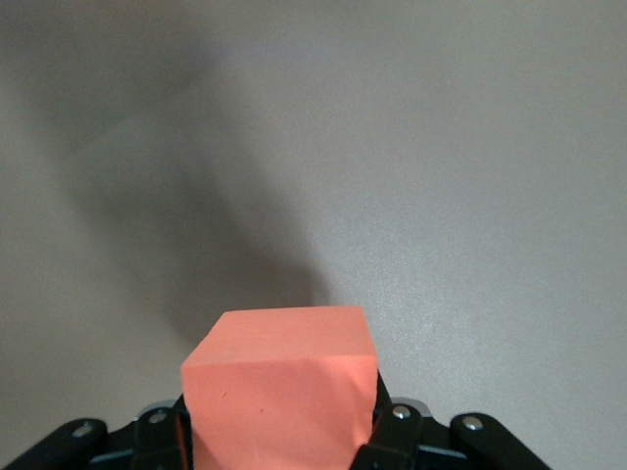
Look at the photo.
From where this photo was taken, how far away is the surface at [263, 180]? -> 22.2cm
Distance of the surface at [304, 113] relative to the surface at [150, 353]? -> 16.8cm
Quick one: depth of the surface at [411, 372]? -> 22.5cm
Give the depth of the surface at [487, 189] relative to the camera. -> 22.5cm
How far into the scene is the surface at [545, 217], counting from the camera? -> 22.6cm
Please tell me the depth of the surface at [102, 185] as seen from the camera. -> 22.1cm
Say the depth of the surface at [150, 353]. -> 22.2cm
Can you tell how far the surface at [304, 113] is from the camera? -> 22.2cm
